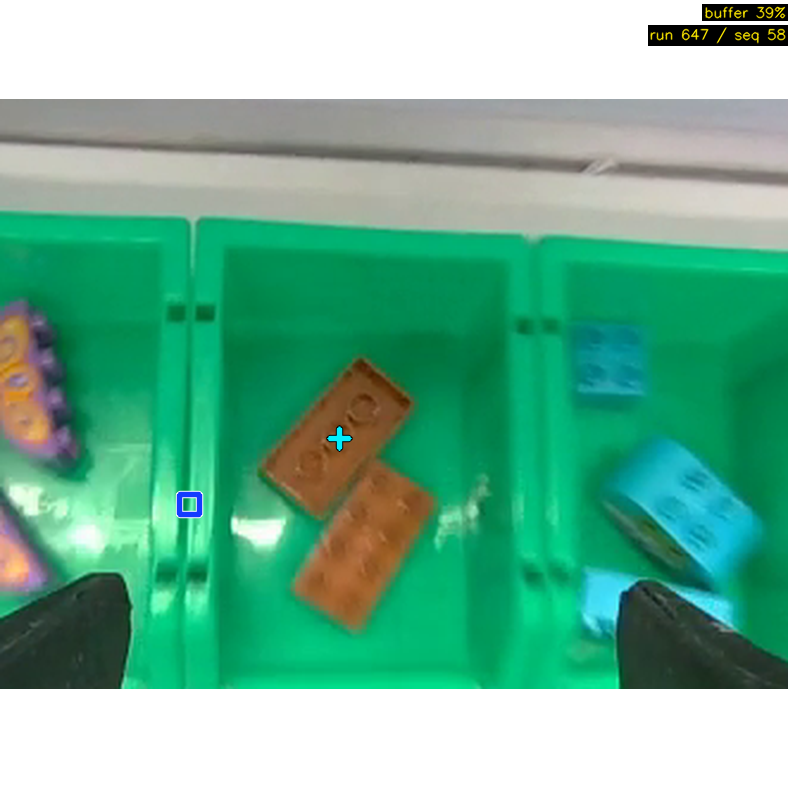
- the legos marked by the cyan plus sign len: 64 millimeters.
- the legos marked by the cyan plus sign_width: 31 millimeters.
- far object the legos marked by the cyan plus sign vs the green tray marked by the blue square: The legos.
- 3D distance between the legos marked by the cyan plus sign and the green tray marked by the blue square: 94 millimeters.
